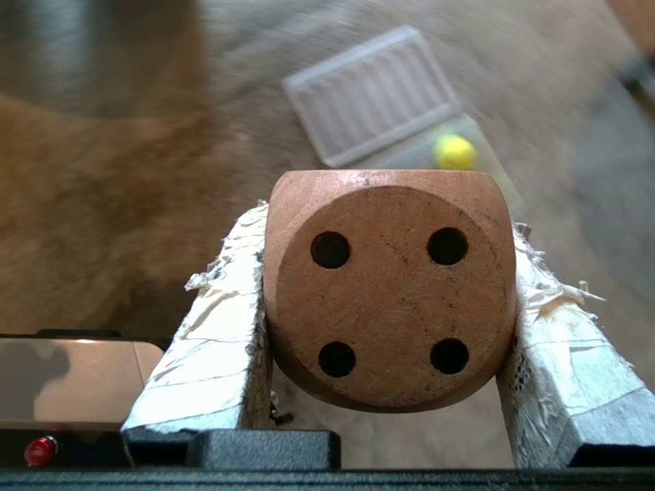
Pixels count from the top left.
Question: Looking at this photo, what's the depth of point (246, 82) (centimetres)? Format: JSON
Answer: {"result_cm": 81.1}

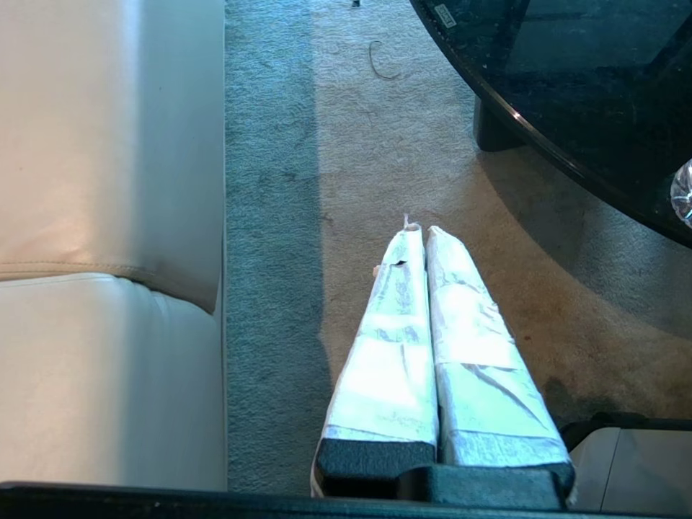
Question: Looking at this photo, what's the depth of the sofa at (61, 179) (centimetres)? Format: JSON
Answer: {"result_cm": 39.6}

